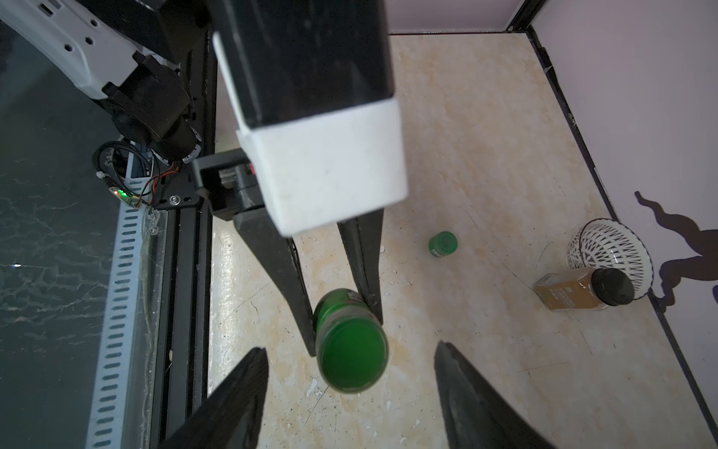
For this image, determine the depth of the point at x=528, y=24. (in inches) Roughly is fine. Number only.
25
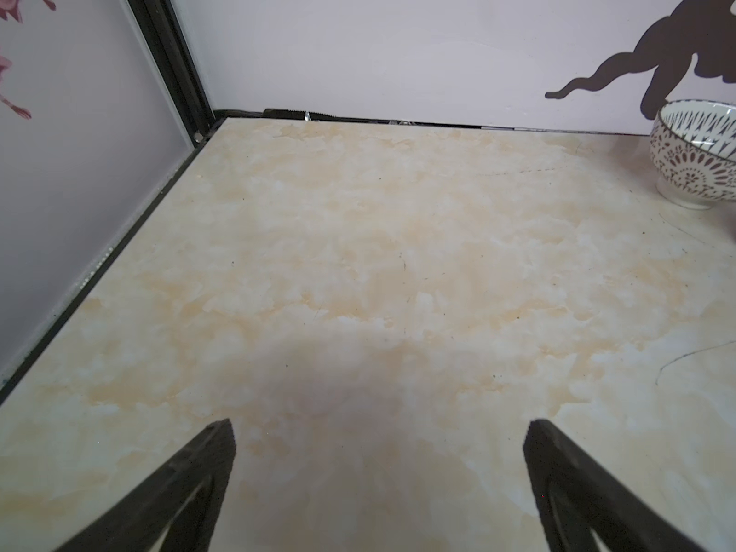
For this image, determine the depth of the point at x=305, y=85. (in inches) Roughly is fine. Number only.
16
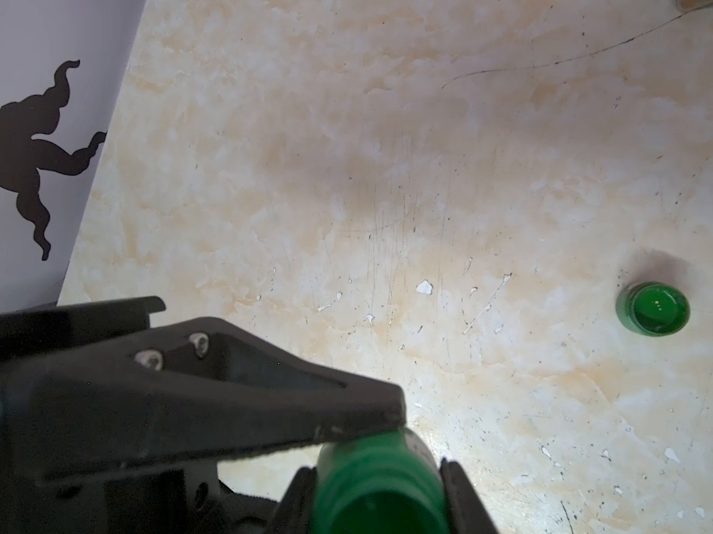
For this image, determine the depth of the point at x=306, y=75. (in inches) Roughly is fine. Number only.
14
